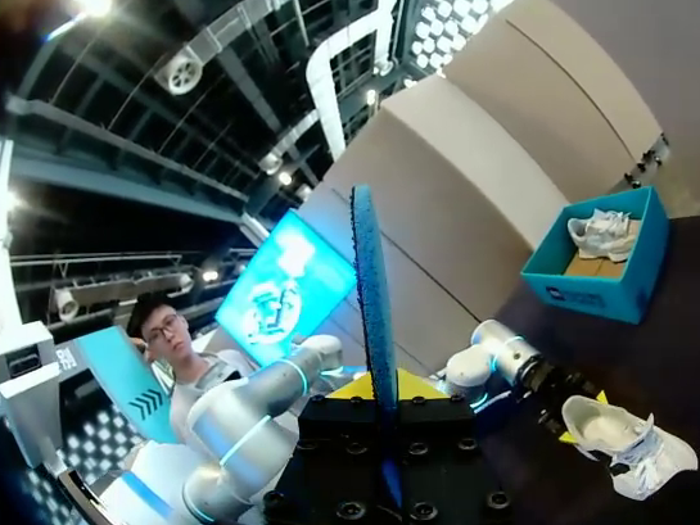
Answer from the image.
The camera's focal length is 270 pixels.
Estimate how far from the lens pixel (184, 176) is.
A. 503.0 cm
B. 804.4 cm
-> A. 503.0 cm
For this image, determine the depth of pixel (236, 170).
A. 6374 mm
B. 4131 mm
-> A. 6374 mm
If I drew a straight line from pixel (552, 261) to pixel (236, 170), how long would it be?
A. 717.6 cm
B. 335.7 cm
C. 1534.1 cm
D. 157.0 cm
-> A. 717.6 cm
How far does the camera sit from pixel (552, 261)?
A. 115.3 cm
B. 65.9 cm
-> B. 65.9 cm
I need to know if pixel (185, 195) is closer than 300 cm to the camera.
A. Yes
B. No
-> B. No
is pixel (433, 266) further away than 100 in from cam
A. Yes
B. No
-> B. No
